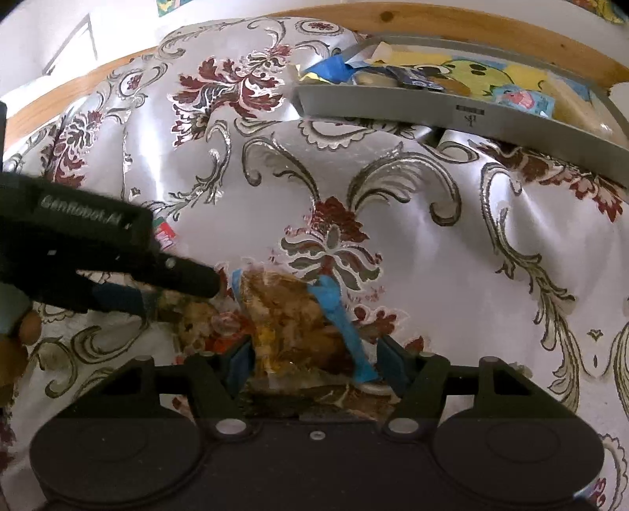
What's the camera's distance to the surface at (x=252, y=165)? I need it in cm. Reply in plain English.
The surface at (x=252, y=165) appears at a camera distance of 20.9 cm.
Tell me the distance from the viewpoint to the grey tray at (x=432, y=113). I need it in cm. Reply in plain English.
Along the camera's viewing axis, the grey tray at (x=432, y=113) is 20.7 cm out.
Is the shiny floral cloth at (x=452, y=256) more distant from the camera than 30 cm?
no
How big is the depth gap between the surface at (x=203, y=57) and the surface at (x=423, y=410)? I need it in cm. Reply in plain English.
How much farther the surface at (x=203, y=57) is than the surface at (x=423, y=410) from the camera: 22.9 cm.
